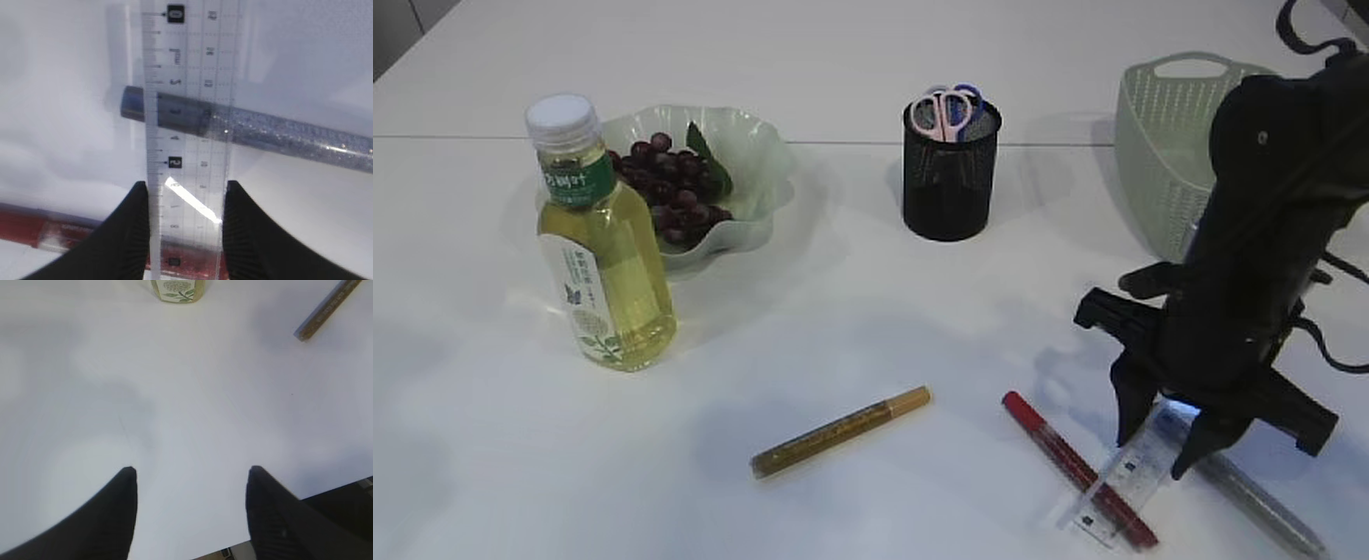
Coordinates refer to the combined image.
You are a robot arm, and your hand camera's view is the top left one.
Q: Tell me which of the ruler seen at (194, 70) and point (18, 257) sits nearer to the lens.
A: the ruler seen at (194, 70)
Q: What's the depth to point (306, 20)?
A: about 10.3 centimeters
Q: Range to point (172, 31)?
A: about 8.4 centimeters
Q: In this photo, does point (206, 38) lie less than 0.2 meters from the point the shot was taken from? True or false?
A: true
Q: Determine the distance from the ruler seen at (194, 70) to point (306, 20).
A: about 4.7 centimeters
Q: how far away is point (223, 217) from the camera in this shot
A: about 11.1 centimeters
